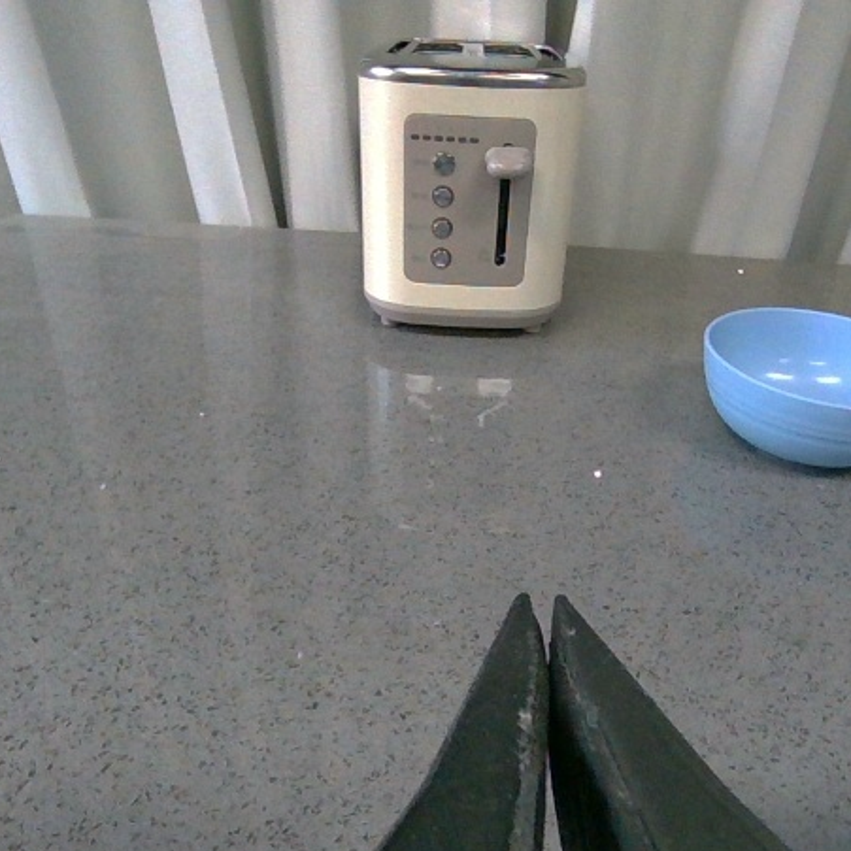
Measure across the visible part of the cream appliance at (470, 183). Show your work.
Real size ≈ 14.1 cm
Edge pixels: (363, 180), (572, 187)
Size in the image = √((572 − 363)² + (187 − 180)²) = 209 px
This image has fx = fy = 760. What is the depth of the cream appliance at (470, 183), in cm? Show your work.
Distance = focal length × real size / size in the image = 760 × 14.1 / 209 = 51.3 cm
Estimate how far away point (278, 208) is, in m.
0.809
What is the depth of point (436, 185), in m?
0.493
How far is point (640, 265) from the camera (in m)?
0.737
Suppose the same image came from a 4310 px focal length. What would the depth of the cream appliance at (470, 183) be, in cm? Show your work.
Distance = focal length × real size / size in the image = 4310 × 14.1 / 209 = 290.8 cm
